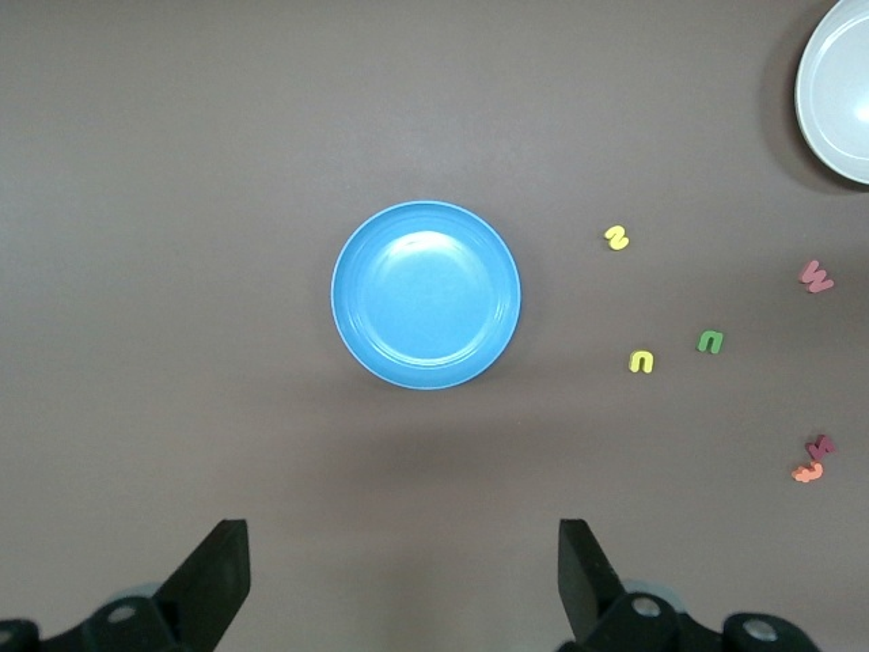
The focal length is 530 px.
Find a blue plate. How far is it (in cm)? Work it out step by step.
Pixel: (427, 295)
Edges: (331, 295), (519, 295)
Size in pixels = 519 − 331 = 188 px
Physical size ≈ 19.6 cm
Distance from the camera = focal length × physical size ÷ size in pixels = 530 × 19.6 ÷ 188 = 55.3 cm
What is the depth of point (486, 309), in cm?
56.4
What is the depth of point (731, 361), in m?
0.579
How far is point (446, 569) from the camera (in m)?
0.624
